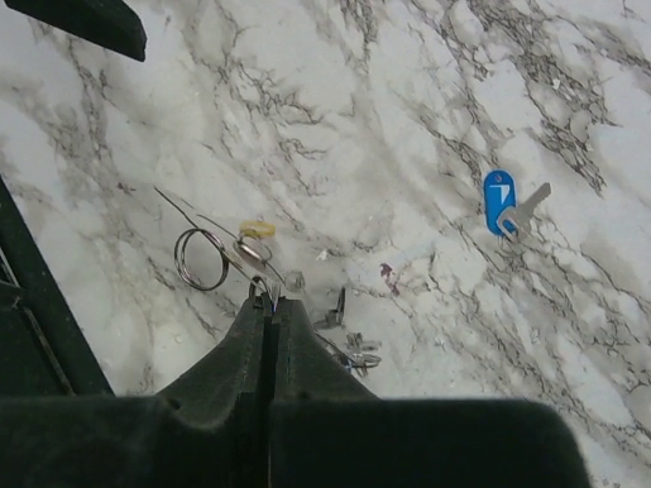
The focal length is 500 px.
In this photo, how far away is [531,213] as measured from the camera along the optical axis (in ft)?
1.208

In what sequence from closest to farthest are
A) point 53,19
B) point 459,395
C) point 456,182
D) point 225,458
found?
point 225,458
point 53,19
point 459,395
point 456,182

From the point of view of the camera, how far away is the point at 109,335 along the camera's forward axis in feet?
1.122

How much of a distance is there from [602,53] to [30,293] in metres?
0.469

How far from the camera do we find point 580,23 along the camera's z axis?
0.396 metres

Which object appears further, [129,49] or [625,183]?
[625,183]

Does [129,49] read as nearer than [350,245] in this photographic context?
Yes

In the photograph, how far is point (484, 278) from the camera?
361mm

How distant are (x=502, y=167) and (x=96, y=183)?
0.301m

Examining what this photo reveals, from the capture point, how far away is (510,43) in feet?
1.279

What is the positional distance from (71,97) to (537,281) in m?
0.373

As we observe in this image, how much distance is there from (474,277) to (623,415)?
0.139 m

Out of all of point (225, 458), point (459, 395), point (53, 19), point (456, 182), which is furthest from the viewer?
point (456, 182)

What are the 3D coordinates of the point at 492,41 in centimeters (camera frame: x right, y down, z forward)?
(12.9, -15.8, 39.0)

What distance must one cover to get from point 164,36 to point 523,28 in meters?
0.280

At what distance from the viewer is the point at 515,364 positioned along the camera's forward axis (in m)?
0.353

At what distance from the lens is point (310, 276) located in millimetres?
355

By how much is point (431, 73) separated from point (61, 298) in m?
0.322

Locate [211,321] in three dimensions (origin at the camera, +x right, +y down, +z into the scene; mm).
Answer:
(-81, 55, 347)

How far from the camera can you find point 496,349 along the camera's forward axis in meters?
0.354

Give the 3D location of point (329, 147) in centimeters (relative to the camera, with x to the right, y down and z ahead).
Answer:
(0.2, -7.2, 37.0)

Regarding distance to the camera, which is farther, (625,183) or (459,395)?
(625,183)

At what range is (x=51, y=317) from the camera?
344mm
